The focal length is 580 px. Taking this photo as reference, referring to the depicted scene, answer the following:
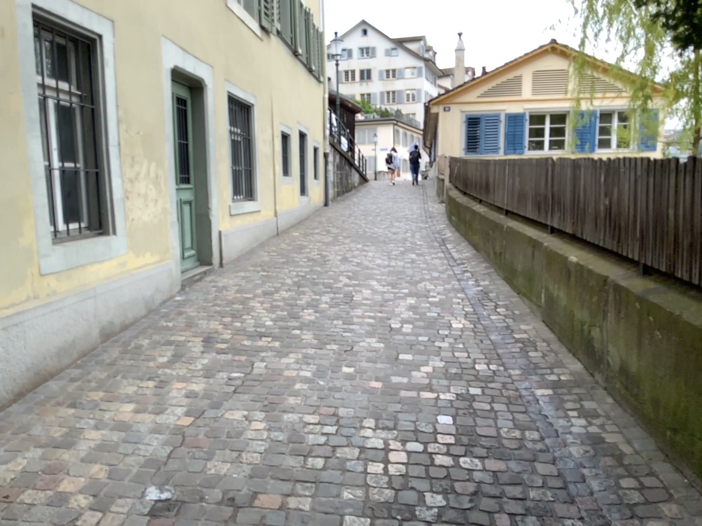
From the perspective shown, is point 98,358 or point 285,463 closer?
point 285,463

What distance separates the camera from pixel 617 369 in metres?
3.25

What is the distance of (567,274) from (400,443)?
1.97 meters

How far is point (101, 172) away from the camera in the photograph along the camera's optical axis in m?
4.37

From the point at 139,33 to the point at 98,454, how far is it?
11.4ft

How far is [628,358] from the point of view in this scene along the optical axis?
310 cm

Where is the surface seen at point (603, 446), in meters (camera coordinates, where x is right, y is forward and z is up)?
(1.27, 2.83, -0.90)

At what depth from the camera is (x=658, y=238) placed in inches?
113

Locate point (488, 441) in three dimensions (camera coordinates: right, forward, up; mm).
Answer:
(720, 2908, -896)

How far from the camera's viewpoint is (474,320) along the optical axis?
491 cm

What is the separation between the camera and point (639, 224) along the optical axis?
10.3 feet

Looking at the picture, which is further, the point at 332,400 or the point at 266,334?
the point at 266,334

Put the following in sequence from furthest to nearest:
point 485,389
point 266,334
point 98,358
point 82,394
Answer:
point 266,334 > point 98,358 > point 485,389 > point 82,394

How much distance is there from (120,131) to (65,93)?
0.45 meters

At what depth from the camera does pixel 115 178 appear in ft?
14.1

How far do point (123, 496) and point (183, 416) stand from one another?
0.72 m

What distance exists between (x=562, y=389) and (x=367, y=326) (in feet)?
5.52

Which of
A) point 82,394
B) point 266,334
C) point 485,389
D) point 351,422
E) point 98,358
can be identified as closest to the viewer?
point 351,422

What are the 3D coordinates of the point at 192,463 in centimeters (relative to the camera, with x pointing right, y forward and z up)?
(-70, 262, -91)

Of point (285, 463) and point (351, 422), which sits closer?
point (285, 463)

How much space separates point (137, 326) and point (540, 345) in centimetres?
310

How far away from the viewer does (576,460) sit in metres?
2.72

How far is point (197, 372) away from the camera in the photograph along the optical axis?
12.0 ft
